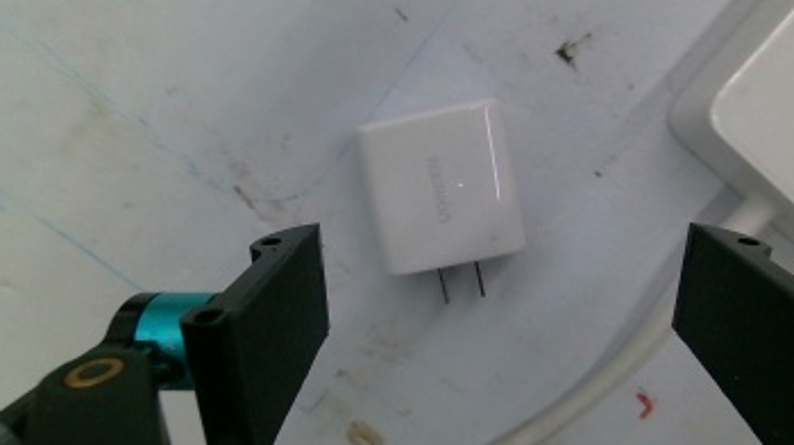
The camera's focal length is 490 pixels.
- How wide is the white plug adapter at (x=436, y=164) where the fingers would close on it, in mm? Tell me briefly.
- I'd put it at 46 mm.
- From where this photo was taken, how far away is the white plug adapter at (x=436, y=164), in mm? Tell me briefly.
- 159 mm or so.
